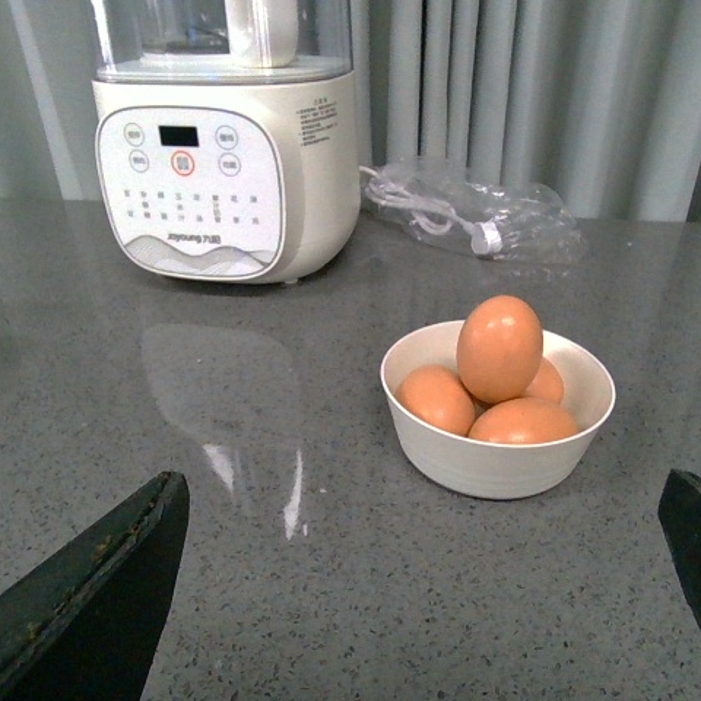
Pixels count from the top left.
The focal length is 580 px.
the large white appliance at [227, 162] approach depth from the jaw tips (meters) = 0.358
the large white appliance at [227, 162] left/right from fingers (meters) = 0.110 left
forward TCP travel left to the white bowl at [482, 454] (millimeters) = 127
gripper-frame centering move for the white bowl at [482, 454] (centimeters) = 4.3 right and 9.8 down
